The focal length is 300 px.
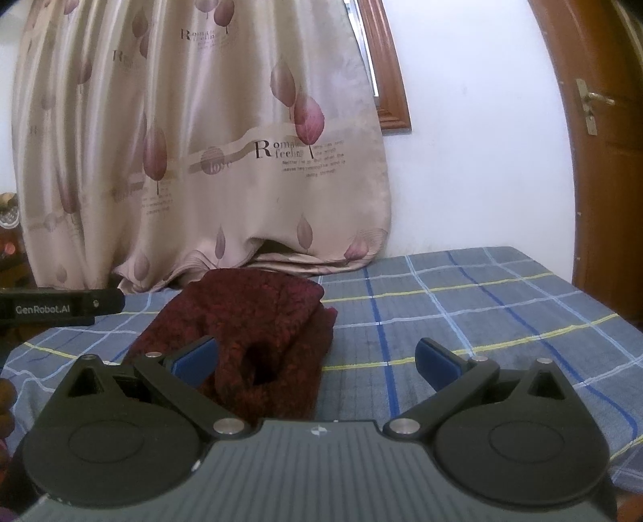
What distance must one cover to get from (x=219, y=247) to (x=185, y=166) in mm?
243

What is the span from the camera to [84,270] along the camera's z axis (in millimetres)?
805

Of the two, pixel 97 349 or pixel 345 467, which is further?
pixel 97 349

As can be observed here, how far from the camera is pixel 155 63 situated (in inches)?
21.17

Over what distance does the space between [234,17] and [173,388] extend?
93.9cm

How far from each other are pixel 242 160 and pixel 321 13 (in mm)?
453

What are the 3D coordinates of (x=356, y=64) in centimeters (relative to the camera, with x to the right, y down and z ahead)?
(9.7, -49.9, 60.3)

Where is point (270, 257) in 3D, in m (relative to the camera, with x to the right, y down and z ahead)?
(-0.112, -0.026, 0.724)

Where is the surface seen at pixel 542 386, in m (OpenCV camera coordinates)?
(0.066, 0.034, 0.064)

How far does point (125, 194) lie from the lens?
0.770 metres

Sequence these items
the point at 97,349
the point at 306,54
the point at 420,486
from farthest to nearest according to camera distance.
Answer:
1. the point at 306,54
2. the point at 97,349
3. the point at 420,486

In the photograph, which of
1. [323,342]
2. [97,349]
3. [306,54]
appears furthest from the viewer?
[306,54]

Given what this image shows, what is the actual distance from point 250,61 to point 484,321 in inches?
28.91

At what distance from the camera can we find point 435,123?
631 mm

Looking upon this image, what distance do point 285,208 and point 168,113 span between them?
1.336ft

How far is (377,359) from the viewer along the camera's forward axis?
0.336 m

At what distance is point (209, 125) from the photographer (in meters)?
0.699

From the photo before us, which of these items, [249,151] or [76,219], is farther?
[76,219]

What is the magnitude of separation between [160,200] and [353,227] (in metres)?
0.485

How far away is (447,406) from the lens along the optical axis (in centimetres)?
6.0

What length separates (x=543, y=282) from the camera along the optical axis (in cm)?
44.6

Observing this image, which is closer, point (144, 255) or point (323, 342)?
point (323, 342)

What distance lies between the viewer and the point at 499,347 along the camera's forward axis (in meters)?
0.301
